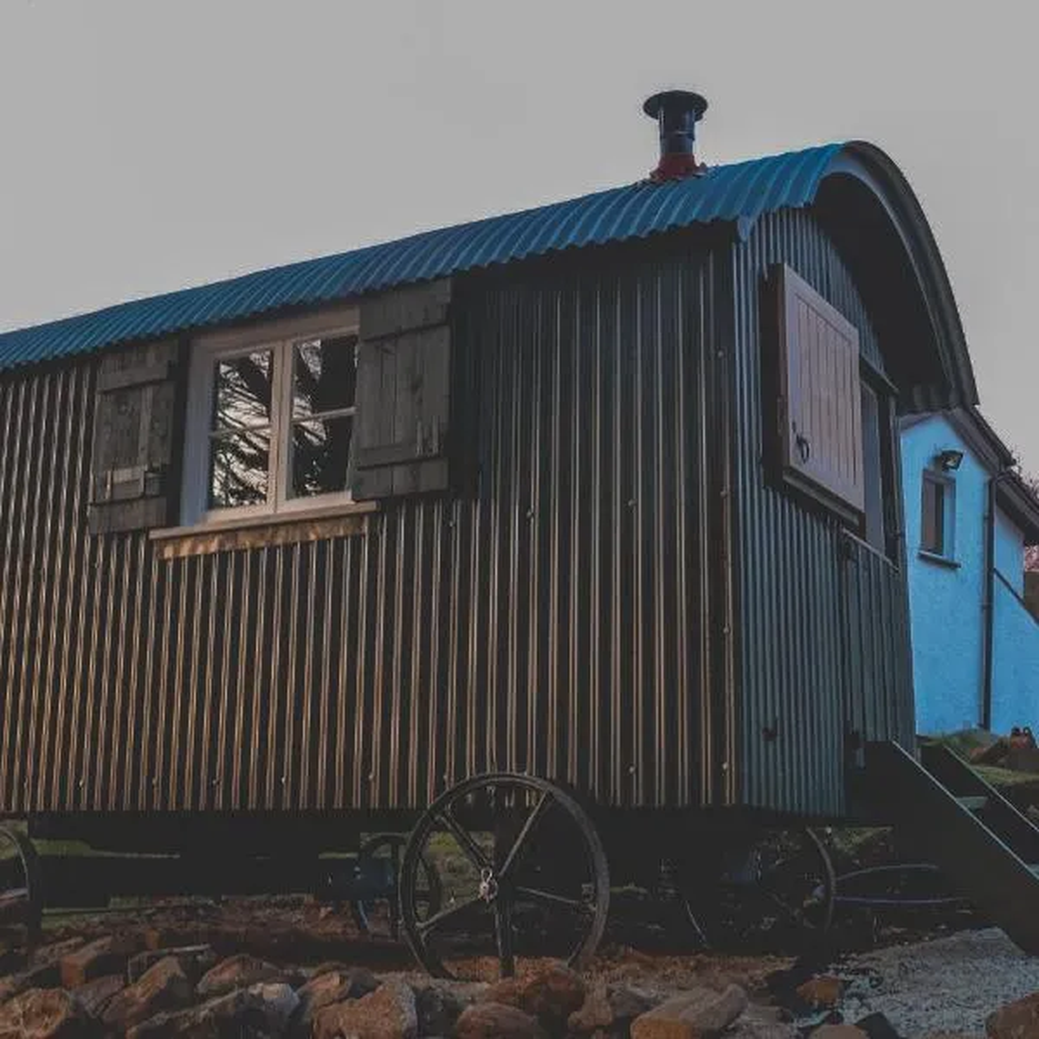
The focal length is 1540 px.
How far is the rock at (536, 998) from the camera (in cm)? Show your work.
Endpoints: (491, 985), (567, 1023)
True size ≈ 31.5 cm
Apparent size = √((567 - 491)² + (1023 - 985)²) = 85 px
Depth = focal length × true size / apparent size = 1540 × 31.5 / 85 = 570.7 cm
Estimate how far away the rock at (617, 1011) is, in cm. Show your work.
Endpoints: (569, 1038), (656, 1000)
True size ≈ 34.7 cm
Apparent size = √((656 - 569)² + (1038 - 1000)²) = 95 px
Depth = focal length × true size / apparent size = 1540 × 34.7 / 95 = 562.5 cm
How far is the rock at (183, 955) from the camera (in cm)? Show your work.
Endpoints: (126, 968), (217, 957)
True size ≈ 40.5 cm
Apparent size = √((217 - 126)² + (968 - 957)²) = 92 px
Depth = focal length × true size / apparent size = 1540 × 40.5 / 92 = 677.9 cm
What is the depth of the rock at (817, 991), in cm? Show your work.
Endpoints: (796, 991), (844, 991)
True size ≈ 20.5 cm
Apparent size = 844 - 796 = 48 px
Depth = focal length × true size / apparent size = 1540 × 20.5 / 48 = 657.7 cm
